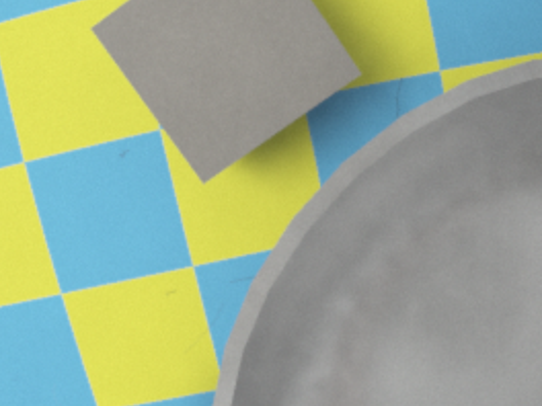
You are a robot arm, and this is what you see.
Input: I'd like the distance from the camera to the block at (x=226, y=50).
1. 6.2 centimetres
2. 10.2 centimetres
3. 16.6 centimetres
4. 3.8 centimetres
Output: 2
Input: Report the depth value at the bowl at (x=514, y=329).
1. 14.3 centimetres
2. 6.6 centimetres
Output: 1
Input: Compute the depth of pixel (x=109, y=130) in camera coordinates.
1. 8.3 centimetres
2. 13.2 centimetres
Output: 2
Input: What's the depth to pixel (x=35, y=384)?
1. 14.2 centimetres
2. 9.3 centimetres
Output: 1
Input: How far away from the viewer does pixel (x=1, y=224) sit?
1. 28.8 centimetres
2. 13.5 centimetres
3. 6.3 centimetres
Output: 2
Input: Estimate how far from the lens pixel (x=434, y=283) is.
1. 5.3 centimetres
2. 14.0 centimetres
3. 8.6 centimetres
4. 22.7 centimetres
Output: 2
Input: Less than 26 centimetres between the lens and pixel (x=109, y=101)?
1. No
2. Yes
Output: 2
